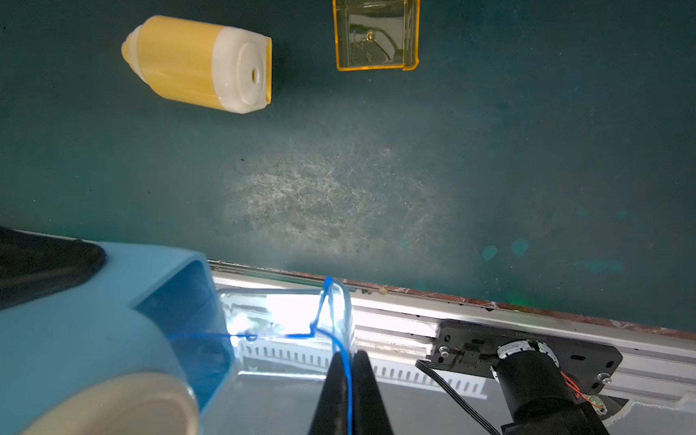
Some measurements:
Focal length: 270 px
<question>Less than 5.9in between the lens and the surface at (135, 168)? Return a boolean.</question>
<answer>False</answer>
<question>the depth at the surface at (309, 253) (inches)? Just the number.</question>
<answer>12.1</answer>
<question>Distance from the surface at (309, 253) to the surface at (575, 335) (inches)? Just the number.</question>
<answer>11.9</answer>
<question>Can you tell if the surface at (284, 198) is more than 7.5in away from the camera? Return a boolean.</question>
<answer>True</answer>
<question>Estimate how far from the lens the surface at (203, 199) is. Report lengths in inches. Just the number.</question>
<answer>11.6</answer>
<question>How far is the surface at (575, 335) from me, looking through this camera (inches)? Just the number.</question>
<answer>11.8</answer>
